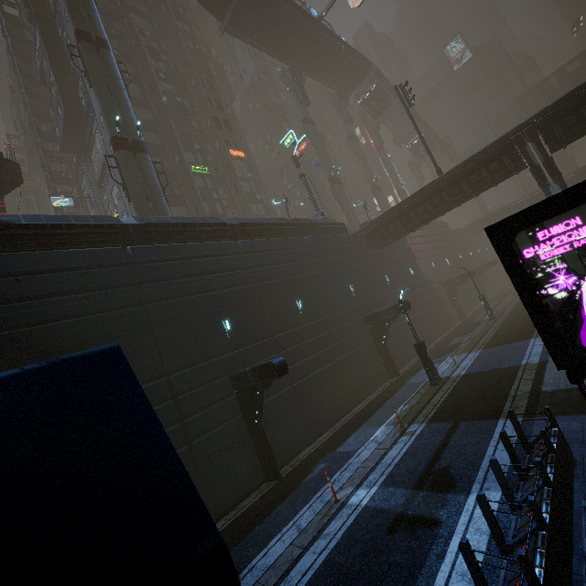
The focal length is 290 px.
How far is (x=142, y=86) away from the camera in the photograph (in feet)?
105

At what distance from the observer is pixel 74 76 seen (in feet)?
94.6

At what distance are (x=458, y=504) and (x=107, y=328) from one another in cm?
1266

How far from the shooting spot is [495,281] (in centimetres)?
5244

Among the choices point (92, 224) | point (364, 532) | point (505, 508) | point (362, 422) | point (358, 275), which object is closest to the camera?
point (505, 508)

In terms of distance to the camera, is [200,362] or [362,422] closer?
[200,362]

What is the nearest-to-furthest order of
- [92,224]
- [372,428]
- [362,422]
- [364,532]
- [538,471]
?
[538,471]
[364,532]
[92,224]
[372,428]
[362,422]

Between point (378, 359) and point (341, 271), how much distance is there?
7.20 m

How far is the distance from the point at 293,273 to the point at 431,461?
1254cm

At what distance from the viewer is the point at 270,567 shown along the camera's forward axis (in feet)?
25.8

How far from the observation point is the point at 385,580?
623 centimetres

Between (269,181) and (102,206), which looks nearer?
(102,206)

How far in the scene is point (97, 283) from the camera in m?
11.7

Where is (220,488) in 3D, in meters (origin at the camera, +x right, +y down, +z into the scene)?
(-2.97, 7.97, 11.95)

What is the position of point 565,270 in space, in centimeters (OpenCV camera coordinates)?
(518, -43, 557)

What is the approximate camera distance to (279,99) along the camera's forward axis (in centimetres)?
4662

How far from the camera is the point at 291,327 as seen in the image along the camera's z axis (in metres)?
17.9

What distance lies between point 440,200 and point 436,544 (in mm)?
21501

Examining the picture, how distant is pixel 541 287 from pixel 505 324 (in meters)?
21.8

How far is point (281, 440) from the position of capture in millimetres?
14469

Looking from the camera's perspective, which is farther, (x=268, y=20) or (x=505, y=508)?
(x=268, y=20)

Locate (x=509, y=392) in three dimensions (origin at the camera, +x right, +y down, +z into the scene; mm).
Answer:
(9019, 4138, 12203)

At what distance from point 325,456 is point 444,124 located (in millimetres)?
88492
